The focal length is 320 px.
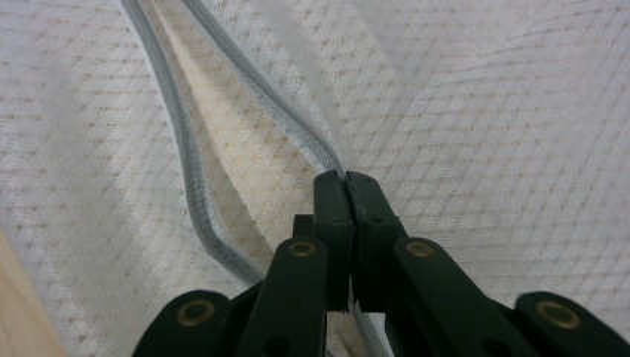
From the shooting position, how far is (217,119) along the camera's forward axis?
0.406ft

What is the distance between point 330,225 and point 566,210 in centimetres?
12.2

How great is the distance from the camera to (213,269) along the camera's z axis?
11.9 cm

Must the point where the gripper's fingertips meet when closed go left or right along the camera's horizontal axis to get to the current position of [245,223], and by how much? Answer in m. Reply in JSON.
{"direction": "left", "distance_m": 0.035}

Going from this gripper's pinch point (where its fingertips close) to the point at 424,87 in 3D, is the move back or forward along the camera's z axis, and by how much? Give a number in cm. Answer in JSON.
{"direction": "forward", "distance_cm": 3.2}

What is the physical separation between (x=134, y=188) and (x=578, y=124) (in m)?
0.195

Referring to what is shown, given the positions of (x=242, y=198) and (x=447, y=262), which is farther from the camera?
(x=242, y=198)

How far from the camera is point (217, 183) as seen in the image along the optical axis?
4.85 inches

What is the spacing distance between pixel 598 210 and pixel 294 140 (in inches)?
5.27

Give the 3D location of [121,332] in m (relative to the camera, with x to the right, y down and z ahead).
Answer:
(-0.075, 0.060, 0.125)

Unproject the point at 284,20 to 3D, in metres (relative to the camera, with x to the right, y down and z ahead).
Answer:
(-0.013, -0.067, 0.137)

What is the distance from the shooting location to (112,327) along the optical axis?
0.125m

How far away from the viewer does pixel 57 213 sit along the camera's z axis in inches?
4.95

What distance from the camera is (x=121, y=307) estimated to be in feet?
0.416

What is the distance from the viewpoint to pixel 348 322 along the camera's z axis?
0.118 metres

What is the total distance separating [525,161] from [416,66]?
0.209ft

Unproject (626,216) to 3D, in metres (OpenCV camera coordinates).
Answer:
(0.133, 0.016, 0.137)

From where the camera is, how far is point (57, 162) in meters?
0.128

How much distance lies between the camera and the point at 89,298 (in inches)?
4.91

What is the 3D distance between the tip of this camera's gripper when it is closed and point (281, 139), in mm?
33

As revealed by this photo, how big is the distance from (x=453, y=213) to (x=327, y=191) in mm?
75

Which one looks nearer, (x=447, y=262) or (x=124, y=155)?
(x=447, y=262)

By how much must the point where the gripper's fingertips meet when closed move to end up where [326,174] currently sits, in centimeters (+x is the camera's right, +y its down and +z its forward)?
(-0.5, -0.8, 0.4)

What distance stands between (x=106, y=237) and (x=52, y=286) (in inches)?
0.97

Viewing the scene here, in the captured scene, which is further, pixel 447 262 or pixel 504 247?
pixel 504 247
